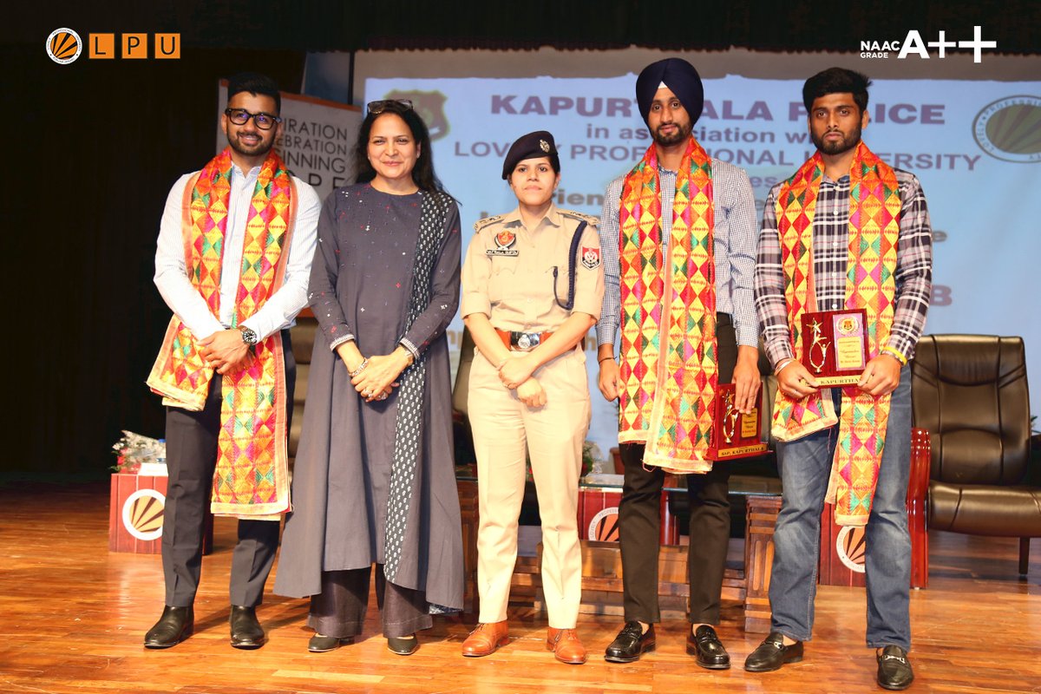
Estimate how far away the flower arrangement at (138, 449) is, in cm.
434.8
